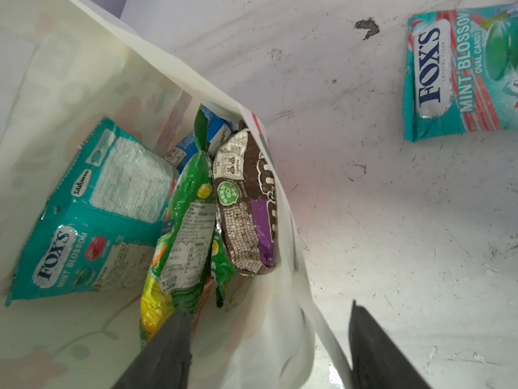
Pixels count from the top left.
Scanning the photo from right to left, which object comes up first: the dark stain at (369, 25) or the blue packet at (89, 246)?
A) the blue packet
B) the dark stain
B)
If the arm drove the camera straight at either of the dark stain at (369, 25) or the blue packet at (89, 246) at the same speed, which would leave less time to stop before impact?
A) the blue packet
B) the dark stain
A)
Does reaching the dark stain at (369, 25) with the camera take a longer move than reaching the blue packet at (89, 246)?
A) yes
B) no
A)
